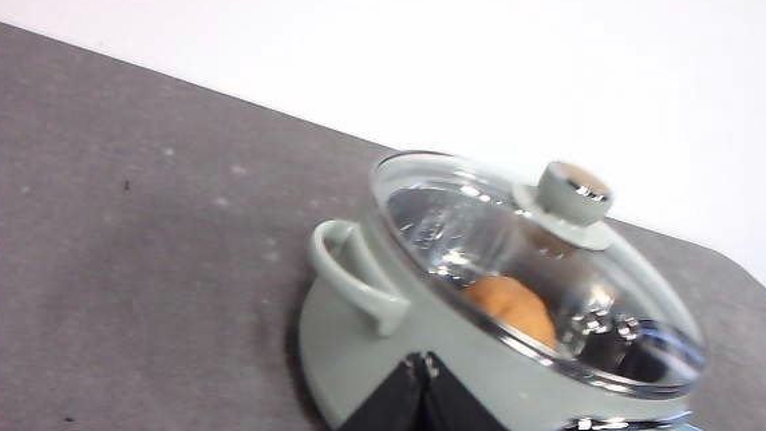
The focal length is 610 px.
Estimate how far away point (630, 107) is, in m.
0.943
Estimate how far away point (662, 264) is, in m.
0.951
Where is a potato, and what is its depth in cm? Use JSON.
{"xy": [512, 307], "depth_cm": 38.7}
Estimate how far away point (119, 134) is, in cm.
57.2
